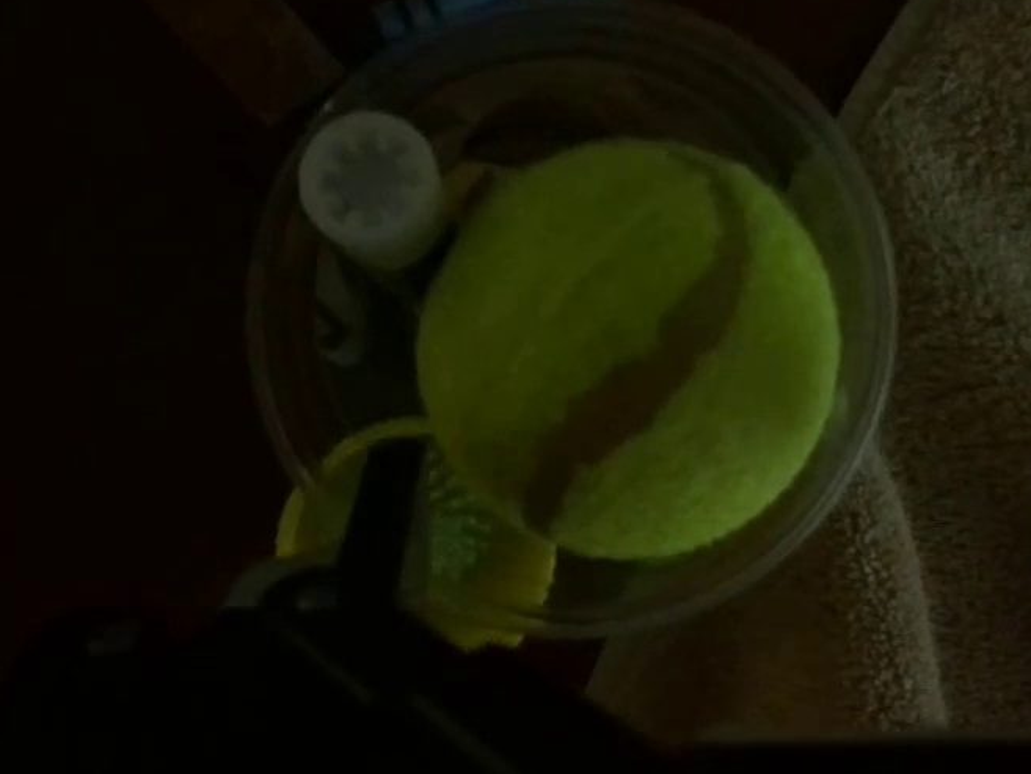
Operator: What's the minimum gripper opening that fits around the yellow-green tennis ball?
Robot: 58 mm
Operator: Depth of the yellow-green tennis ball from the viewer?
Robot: 149 mm
